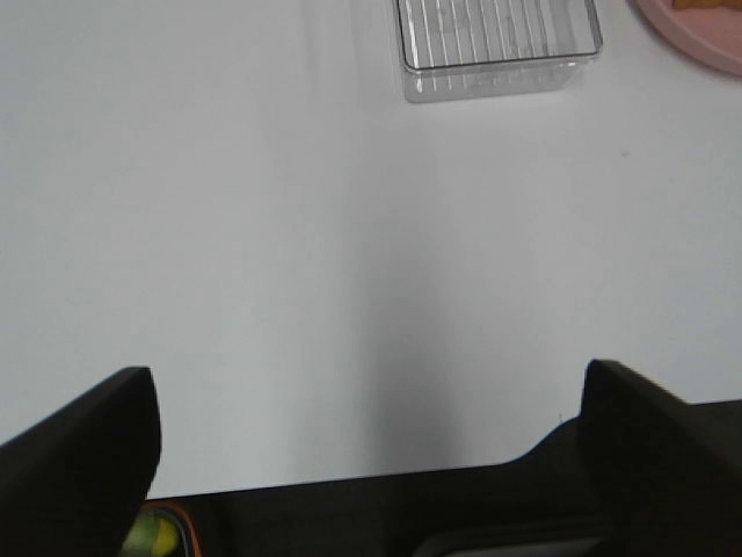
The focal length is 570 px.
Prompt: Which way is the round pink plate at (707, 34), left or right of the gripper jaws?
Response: right

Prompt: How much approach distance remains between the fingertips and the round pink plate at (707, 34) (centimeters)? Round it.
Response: 36

